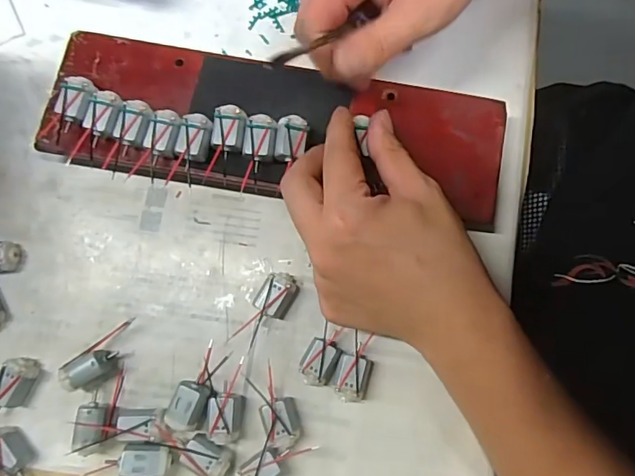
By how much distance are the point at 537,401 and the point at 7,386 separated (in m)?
0.303

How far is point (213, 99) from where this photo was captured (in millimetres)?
304

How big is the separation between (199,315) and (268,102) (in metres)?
0.144

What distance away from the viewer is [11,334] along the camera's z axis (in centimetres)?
32.2

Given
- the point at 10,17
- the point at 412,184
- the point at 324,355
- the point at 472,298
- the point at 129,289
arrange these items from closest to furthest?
1. the point at 472,298
2. the point at 412,184
3. the point at 324,355
4. the point at 129,289
5. the point at 10,17

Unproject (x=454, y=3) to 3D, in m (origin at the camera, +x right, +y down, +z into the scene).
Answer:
(0.073, -0.125, 0.254)

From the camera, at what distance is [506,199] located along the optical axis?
320 mm

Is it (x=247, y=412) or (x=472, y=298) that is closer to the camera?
(x=472, y=298)

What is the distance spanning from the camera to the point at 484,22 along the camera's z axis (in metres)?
0.346

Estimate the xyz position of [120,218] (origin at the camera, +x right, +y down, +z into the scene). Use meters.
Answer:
(-0.132, -0.013, 0.333)

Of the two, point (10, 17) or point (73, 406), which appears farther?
point (10, 17)

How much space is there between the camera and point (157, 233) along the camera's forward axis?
33.0cm

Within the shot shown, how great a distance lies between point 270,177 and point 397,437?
180mm

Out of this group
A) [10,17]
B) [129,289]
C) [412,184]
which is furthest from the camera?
[10,17]

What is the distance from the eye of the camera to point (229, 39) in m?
0.353

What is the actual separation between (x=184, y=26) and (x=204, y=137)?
0.373 feet

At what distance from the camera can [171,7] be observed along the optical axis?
14.18 inches

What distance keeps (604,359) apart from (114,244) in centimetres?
35.1

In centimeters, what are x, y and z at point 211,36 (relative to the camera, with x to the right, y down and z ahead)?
(-7.6, -14.5, 35.4)

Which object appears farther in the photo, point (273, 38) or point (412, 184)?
point (273, 38)

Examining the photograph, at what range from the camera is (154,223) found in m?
0.331

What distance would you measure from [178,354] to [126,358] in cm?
3.2

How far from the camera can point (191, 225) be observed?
0.330m
